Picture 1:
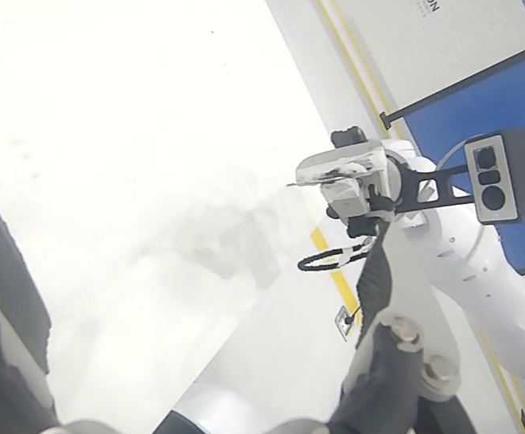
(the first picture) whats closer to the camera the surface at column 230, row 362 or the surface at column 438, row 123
surface at column 230, row 362

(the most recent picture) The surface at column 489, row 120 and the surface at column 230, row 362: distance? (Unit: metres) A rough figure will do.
2.6

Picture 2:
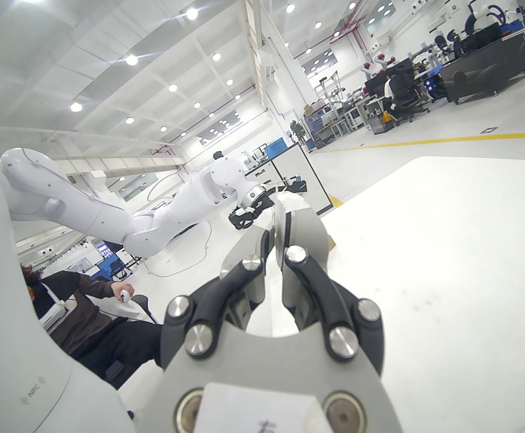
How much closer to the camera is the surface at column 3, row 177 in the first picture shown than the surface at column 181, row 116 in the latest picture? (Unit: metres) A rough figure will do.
5.2

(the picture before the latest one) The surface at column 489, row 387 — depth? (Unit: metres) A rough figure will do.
3.3

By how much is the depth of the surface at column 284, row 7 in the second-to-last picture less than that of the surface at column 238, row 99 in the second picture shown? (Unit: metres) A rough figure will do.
3.3

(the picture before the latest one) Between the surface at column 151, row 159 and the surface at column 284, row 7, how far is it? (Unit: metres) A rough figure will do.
2.5

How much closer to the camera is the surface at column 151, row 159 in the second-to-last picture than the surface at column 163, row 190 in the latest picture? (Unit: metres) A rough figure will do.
5.0

